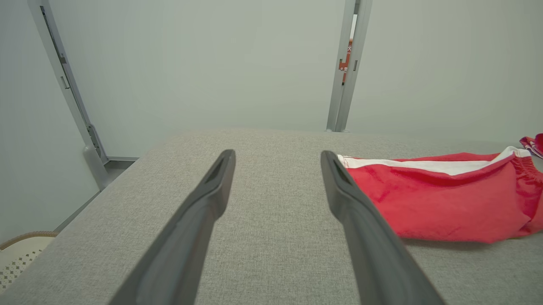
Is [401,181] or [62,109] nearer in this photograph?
[401,181]

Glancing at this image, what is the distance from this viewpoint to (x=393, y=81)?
72.4 cm

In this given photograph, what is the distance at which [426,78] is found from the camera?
71.2 centimetres

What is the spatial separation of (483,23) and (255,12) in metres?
0.734

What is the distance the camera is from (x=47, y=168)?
0.527 m

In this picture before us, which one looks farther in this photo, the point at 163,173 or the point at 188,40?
the point at 188,40

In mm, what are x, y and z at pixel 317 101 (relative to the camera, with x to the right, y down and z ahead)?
(176, -164, 773)

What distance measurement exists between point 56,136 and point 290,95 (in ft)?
2.371

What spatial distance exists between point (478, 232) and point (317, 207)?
6.83 inches

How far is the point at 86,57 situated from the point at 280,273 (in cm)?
95.0

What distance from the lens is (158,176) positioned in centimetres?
34.1

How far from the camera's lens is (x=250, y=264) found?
0.691ft

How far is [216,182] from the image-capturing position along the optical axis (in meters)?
0.082

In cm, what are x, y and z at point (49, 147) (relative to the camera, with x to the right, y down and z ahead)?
(-59.9, 0.6, 53.3)

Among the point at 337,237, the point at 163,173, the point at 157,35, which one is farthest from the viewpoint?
the point at 157,35

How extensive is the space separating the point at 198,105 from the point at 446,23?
881 millimetres

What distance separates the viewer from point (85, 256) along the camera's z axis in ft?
0.702

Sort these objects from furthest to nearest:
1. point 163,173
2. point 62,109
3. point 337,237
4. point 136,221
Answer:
point 62,109
point 163,173
point 136,221
point 337,237

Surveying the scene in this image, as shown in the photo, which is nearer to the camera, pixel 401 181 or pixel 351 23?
pixel 401 181

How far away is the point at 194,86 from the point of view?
29.78 inches

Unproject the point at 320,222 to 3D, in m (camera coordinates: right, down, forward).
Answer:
(0.060, 0.094, 0.253)

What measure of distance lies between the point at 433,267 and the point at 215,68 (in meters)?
0.747

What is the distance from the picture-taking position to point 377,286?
0.053m
